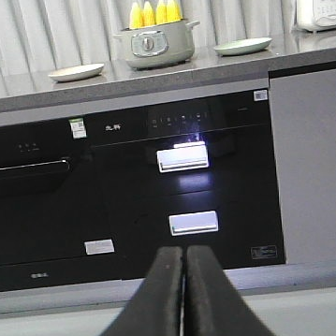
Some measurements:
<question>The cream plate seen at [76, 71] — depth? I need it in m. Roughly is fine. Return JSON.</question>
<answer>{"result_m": 1.7}</answer>
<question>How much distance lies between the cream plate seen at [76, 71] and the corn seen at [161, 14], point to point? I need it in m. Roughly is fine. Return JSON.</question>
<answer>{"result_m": 0.4}</answer>
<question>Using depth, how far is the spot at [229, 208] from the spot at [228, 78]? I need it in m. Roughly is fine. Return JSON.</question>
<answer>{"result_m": 0.4}</answer>
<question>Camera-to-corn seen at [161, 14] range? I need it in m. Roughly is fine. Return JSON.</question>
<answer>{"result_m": 1.6}</answer>
